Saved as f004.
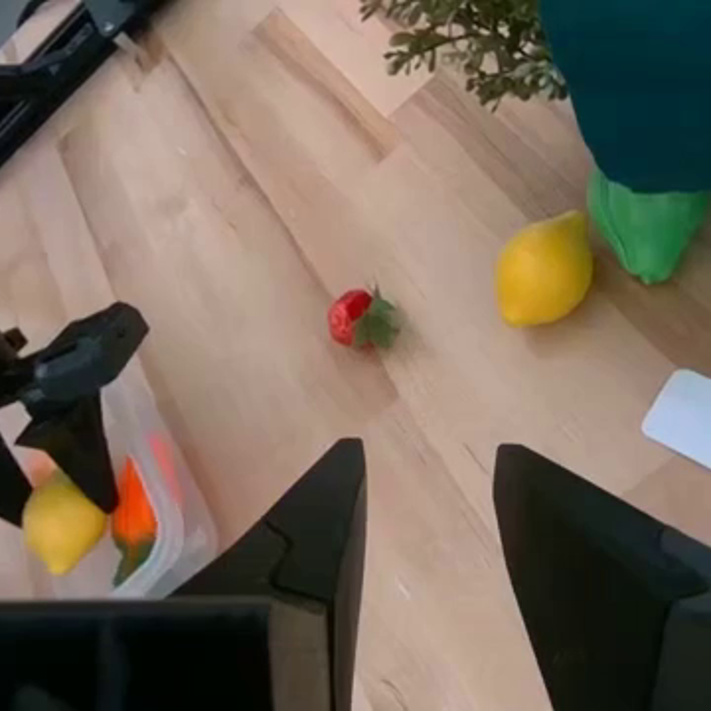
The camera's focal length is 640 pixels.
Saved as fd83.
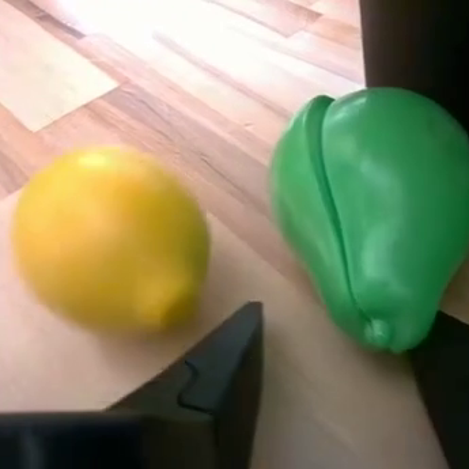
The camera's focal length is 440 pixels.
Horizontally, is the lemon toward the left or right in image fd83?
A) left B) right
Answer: A
